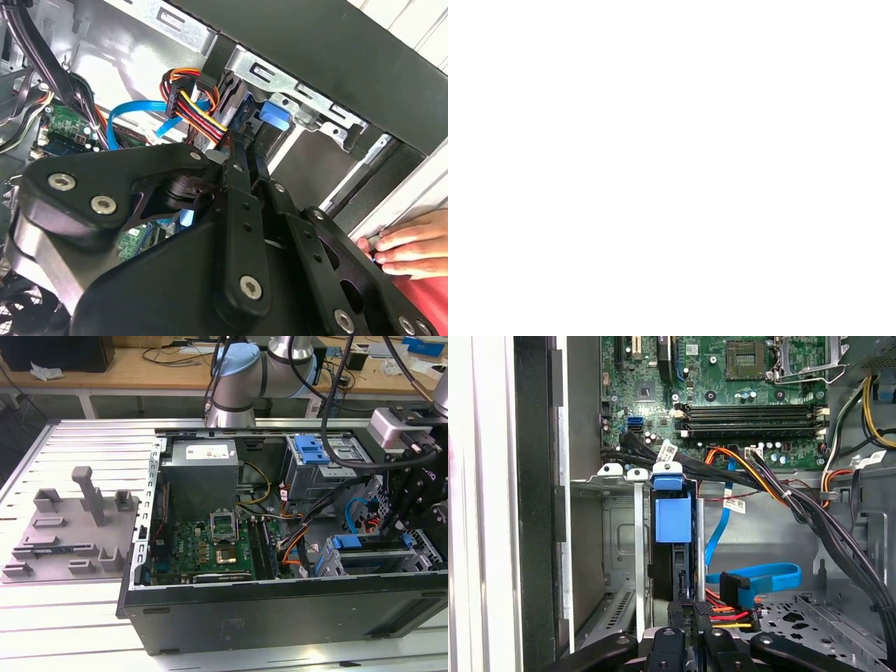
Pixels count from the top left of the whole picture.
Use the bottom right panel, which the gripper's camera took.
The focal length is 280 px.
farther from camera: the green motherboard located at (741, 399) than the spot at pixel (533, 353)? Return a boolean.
True

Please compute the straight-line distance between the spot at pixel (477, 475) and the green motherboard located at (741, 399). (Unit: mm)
323 mm

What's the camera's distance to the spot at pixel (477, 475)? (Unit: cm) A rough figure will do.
33 cm

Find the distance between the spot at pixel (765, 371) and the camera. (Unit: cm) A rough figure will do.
30 cm

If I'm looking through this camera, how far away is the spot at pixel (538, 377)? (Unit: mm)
150 mm

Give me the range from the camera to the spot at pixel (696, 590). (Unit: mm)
178 mm

